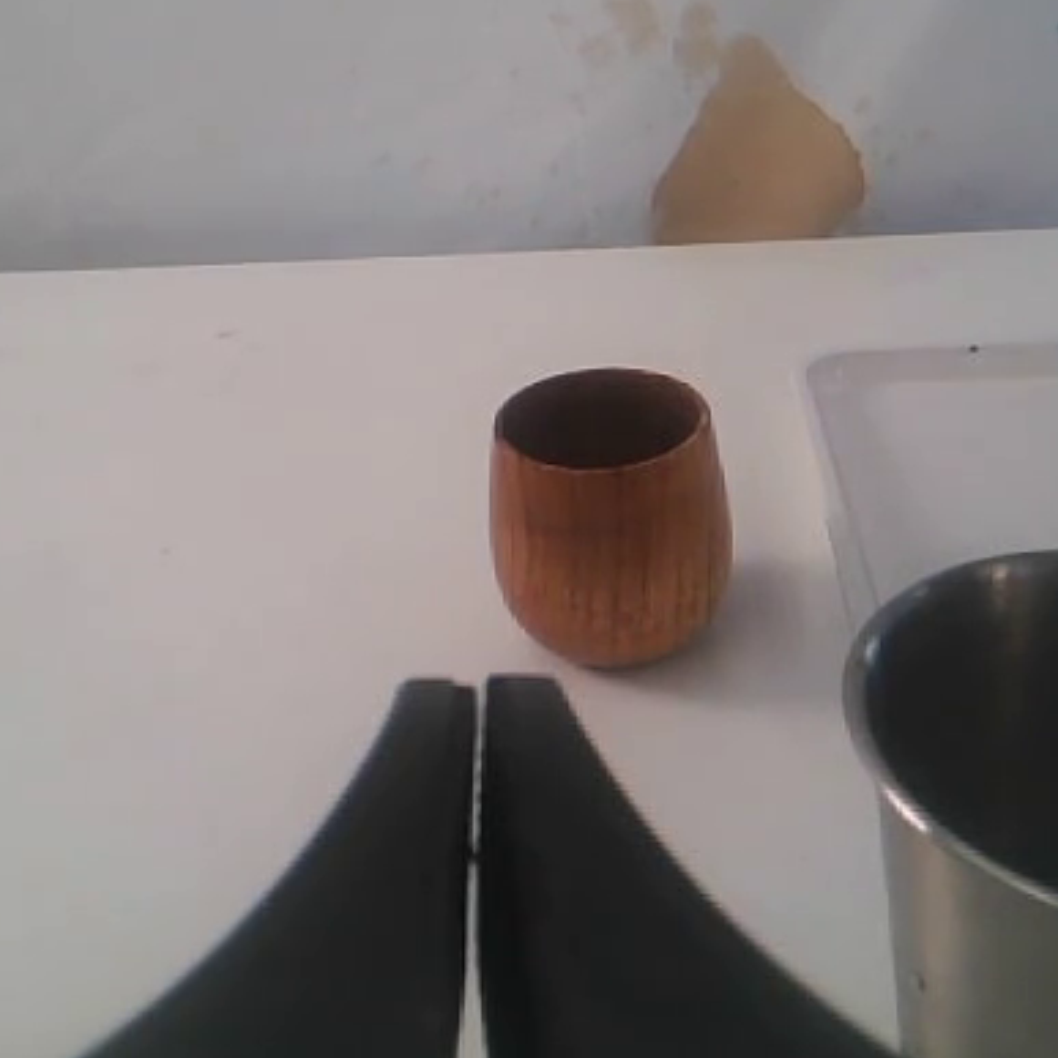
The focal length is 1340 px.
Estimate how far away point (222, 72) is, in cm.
74.9
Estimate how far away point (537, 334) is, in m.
0.643
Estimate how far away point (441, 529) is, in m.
0.499
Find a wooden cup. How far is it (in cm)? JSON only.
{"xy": [608, 487], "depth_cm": 37.9}
